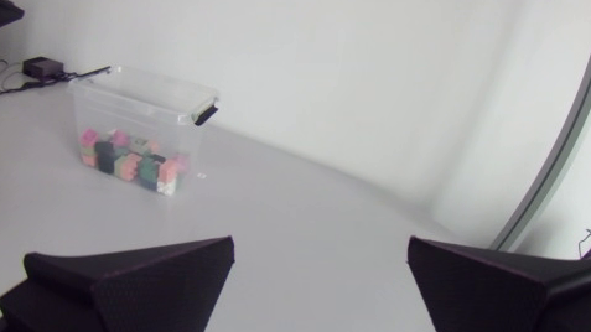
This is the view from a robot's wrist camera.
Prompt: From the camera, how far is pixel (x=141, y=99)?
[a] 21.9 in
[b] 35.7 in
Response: a

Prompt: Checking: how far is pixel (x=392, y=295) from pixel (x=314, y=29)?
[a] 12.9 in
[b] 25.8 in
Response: b

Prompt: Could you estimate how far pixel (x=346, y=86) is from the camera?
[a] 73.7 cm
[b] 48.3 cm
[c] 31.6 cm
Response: a

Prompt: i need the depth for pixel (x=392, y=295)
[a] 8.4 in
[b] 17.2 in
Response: b

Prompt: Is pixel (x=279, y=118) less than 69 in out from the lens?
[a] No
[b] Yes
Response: b

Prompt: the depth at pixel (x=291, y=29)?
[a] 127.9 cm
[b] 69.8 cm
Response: b

